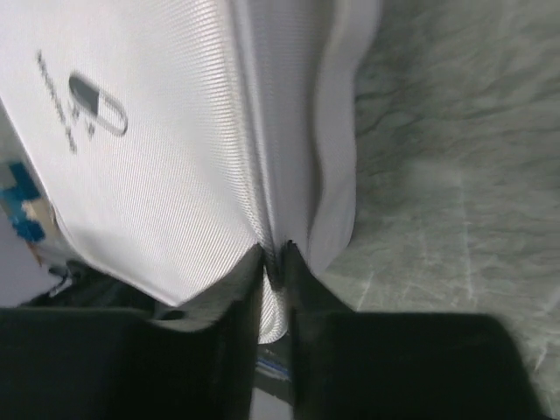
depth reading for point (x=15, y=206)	545 millimeters
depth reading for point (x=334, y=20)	148 millimeters
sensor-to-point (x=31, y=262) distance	738 millimeters
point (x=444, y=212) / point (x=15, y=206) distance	633 millimeters
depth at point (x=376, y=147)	191 millimeters
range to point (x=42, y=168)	238 millimeters
